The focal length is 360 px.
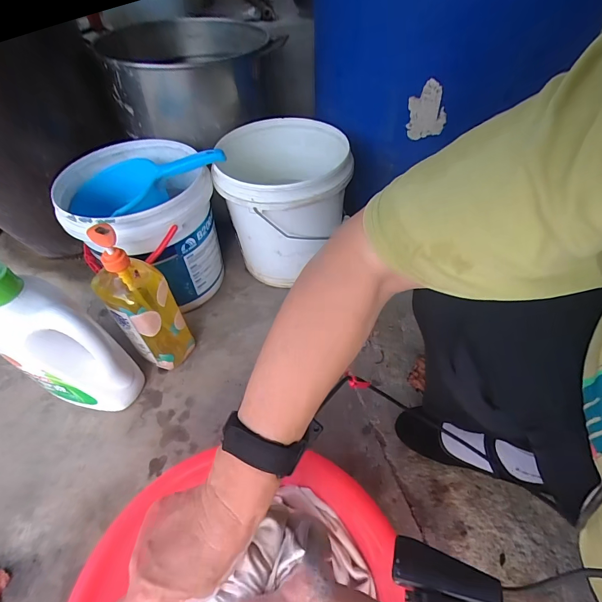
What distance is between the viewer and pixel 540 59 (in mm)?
842

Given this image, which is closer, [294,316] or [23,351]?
[294,316]

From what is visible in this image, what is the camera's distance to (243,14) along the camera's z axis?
109.1 cm

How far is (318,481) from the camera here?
1.535 ft

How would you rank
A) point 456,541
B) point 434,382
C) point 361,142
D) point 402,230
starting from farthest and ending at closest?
1. point 361,142
2. point 456,541
3. point 434,382
4. point 402,230

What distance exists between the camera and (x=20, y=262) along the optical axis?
2.961 feet

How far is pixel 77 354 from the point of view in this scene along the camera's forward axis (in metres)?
0.512

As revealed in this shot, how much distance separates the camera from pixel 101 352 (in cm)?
52.1

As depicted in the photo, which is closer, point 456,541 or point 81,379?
point 456,541

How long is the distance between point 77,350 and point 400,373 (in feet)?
1.736

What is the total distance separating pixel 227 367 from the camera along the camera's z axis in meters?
0.683

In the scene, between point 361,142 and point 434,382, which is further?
point 361,142

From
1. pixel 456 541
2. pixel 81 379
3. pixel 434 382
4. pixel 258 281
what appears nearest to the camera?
pixel 434 382

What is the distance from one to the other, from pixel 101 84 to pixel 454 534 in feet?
3.387

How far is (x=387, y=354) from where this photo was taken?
694mm

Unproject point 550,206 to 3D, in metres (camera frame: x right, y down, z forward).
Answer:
(0.120, -0.045, 0.172)

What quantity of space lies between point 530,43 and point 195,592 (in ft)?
3.687

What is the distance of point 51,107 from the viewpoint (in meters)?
0.645

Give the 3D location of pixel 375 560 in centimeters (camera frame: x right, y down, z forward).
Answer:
(9.0, 31.5, 43.4)

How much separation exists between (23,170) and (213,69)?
1.367ft

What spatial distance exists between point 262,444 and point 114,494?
42.6cm

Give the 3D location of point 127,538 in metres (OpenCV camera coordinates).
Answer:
(-0.201, 0.275, 0.414)

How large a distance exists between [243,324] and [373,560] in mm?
463
